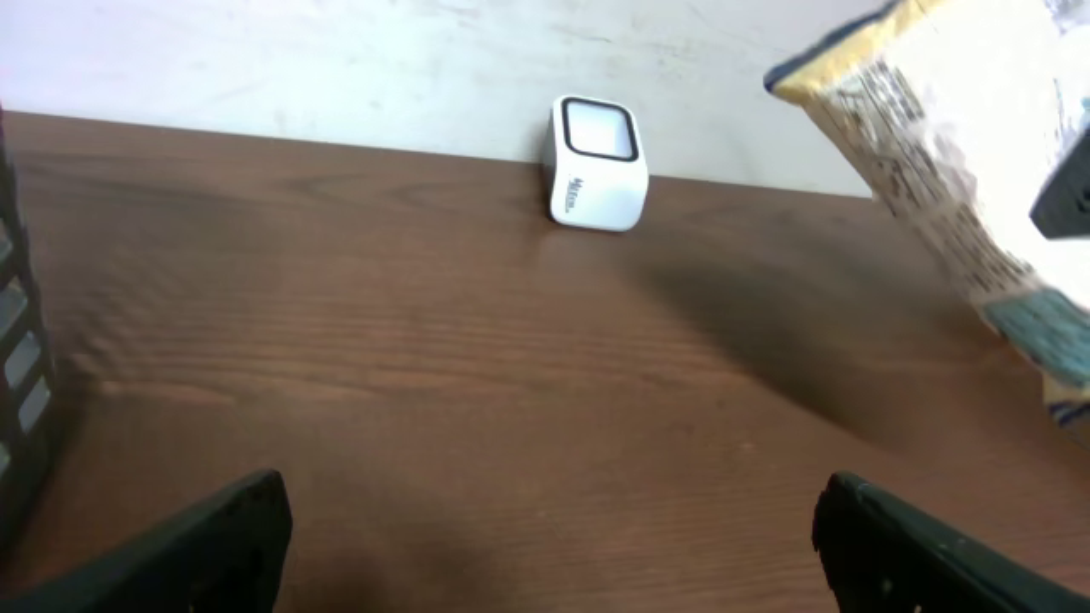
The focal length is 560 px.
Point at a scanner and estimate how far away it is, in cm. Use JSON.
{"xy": [596, 164], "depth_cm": 49.1}
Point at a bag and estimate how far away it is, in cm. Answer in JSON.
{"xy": [954, 171], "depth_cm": 22.4}
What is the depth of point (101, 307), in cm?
31.6
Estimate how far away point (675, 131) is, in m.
0.642
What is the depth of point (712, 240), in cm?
56.0
